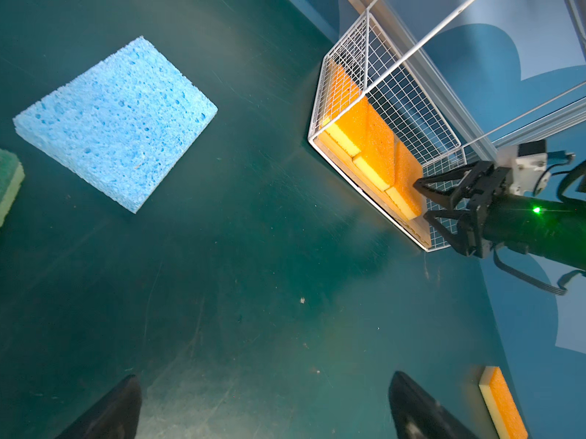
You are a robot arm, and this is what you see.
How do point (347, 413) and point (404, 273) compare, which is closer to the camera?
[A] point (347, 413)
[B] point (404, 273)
[A] point (347, 413)
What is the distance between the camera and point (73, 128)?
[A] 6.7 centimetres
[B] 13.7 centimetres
[B] 13.7 centimetres
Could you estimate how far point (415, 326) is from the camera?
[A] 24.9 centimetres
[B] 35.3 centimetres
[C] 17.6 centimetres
[B] 35.3 centimetres
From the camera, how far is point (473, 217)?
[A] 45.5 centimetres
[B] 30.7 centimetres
[B] 30.7 centimetres
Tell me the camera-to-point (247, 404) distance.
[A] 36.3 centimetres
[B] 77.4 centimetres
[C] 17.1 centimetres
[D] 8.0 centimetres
[C] 17.1 centimetres
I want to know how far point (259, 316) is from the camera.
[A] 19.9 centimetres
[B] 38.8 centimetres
[A] 19.9 centimetres
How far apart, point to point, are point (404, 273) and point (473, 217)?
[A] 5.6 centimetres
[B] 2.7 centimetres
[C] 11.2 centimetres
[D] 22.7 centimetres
[C] 11.2 centimetres
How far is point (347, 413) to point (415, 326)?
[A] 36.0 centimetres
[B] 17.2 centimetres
[B] 17.2 centimetres
